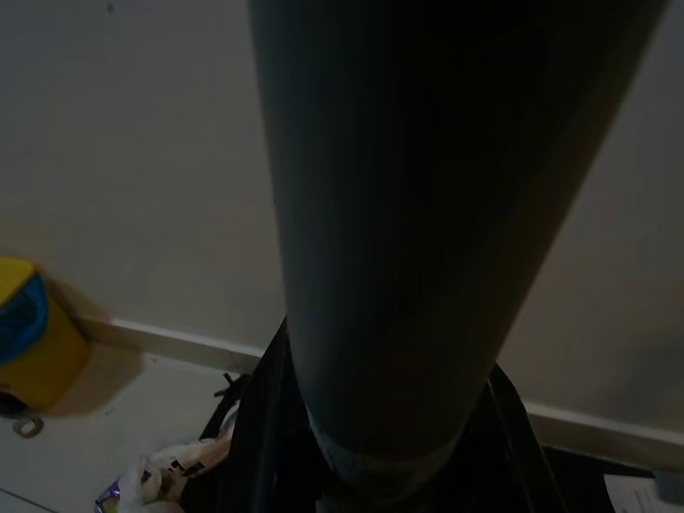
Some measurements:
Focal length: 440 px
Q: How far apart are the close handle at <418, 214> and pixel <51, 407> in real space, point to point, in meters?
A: 1.10 m
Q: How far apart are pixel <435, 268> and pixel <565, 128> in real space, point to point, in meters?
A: 0.02 m
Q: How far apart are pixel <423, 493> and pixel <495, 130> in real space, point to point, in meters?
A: 0.06 m
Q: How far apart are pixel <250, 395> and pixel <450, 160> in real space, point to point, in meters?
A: 0.05 m
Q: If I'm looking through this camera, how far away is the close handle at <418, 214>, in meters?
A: 0.04 m
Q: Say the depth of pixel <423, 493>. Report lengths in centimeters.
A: 7 cm
